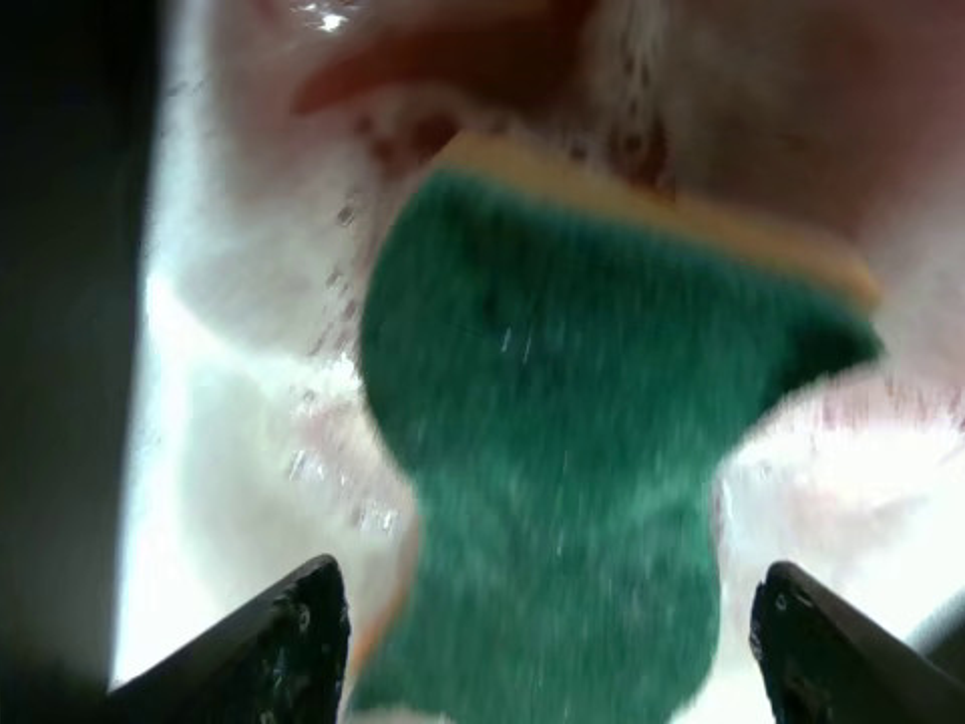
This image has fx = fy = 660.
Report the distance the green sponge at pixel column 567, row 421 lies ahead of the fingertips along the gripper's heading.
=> Close to 1.0 in.
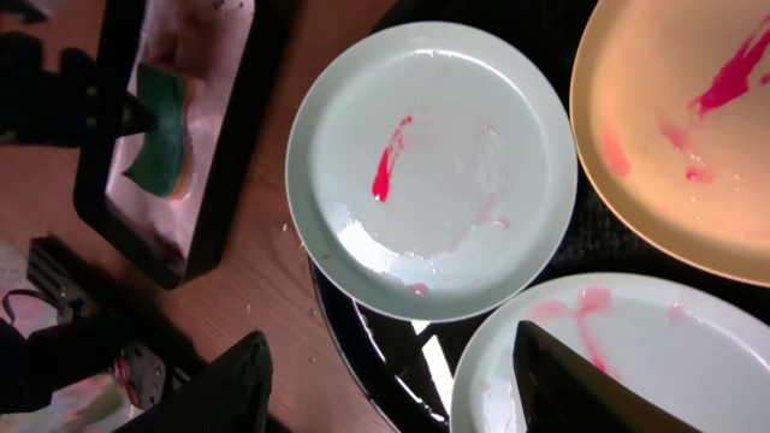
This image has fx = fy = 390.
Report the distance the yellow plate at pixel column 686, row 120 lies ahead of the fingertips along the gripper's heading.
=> Close to 5.0 in.
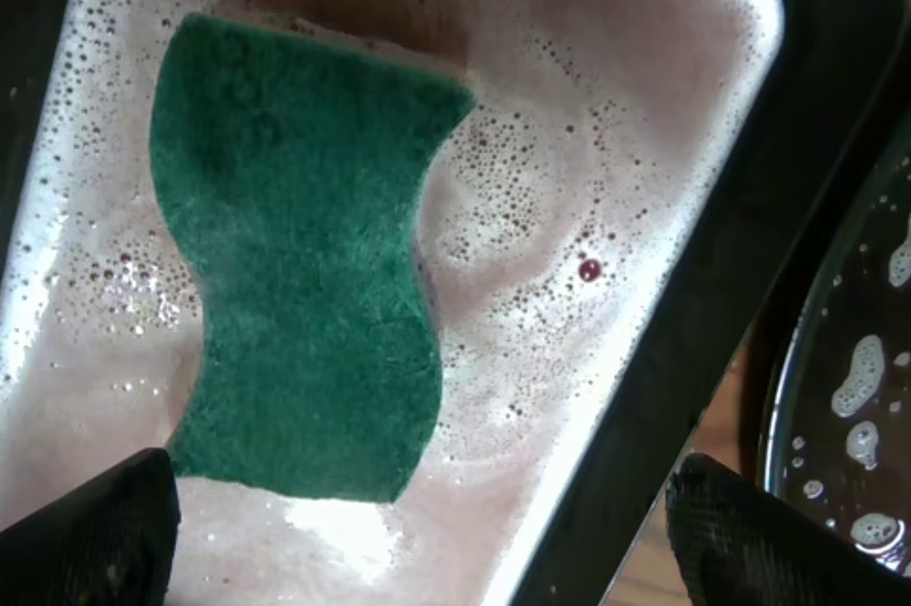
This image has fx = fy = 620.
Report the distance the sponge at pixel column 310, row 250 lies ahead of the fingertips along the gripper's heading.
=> Close to 2.4 in.
